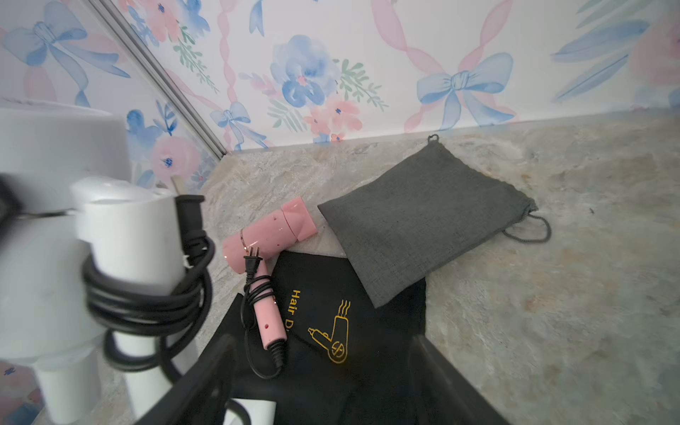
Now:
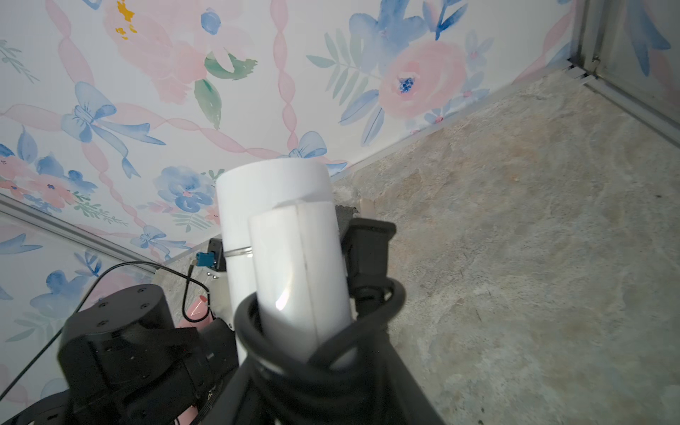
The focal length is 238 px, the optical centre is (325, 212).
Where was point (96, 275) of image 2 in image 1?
[169, 133]
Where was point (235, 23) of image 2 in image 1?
out of view
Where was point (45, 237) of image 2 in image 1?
[131, 70]
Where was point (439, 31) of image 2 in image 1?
out of view
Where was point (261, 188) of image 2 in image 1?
moved
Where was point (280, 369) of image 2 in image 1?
moved
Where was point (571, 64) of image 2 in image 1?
out of view
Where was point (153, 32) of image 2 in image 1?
out of view
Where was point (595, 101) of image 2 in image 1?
out of view
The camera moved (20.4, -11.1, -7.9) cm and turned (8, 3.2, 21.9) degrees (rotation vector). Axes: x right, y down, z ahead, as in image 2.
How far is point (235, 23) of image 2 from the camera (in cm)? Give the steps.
In image 1: out of view, so can't triangulate
Depth: about 33.9 cm
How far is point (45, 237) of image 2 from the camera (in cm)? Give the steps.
In image 1: (131, 70)
Lens distortion: small, but non-square pixels can throw off triangulation
Depth: about 68.9 cm
